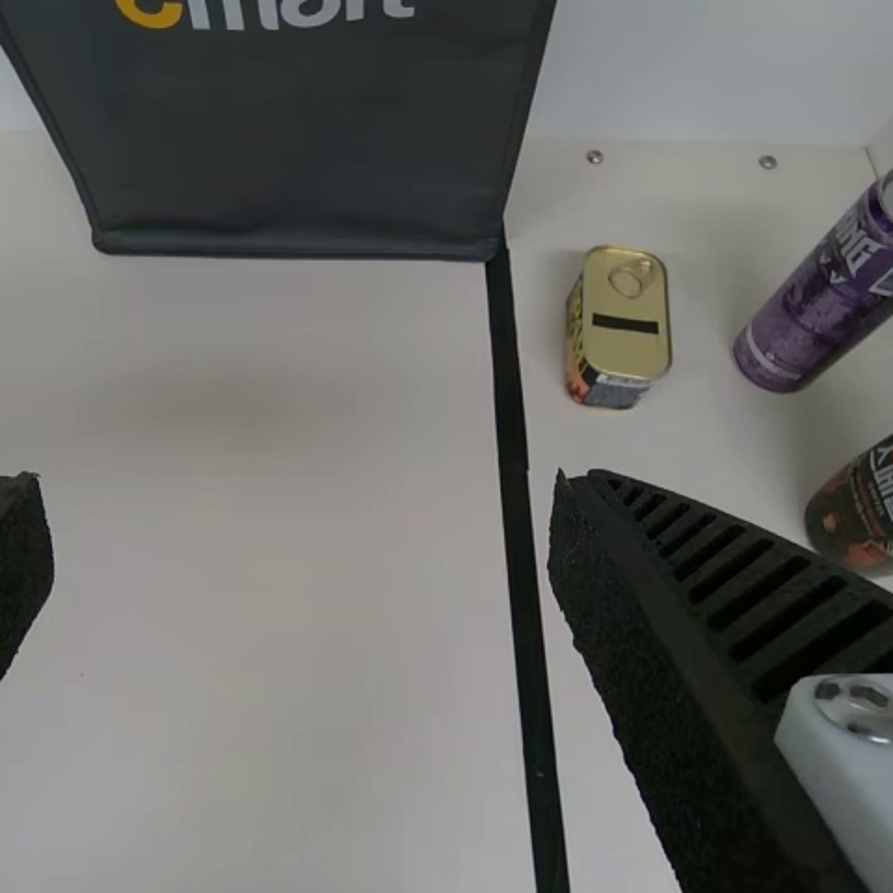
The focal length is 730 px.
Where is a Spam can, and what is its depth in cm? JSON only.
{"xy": [618, 306], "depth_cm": 47.0}
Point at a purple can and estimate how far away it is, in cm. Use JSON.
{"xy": [882, 252], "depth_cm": 37.9}
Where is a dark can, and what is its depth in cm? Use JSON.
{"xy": [879, 512], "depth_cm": 39.0}
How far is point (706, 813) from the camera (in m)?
0.067
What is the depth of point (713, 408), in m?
0.492
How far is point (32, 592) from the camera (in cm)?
10.6
